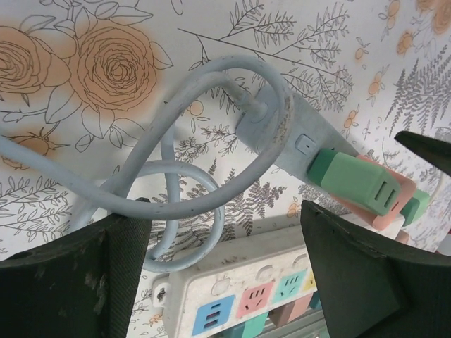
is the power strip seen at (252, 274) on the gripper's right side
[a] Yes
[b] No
[a] Yes
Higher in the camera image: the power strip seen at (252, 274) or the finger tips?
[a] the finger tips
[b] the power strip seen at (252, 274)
[a] the finger tips
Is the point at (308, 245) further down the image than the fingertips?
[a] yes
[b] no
[a] yes
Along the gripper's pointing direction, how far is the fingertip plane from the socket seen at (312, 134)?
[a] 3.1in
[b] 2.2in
[b] 2.2in
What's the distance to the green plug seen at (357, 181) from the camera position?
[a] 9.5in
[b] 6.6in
[b] 6.6in
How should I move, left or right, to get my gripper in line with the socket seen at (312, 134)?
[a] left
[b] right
[b] right
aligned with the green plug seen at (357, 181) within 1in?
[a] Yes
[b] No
[b] No
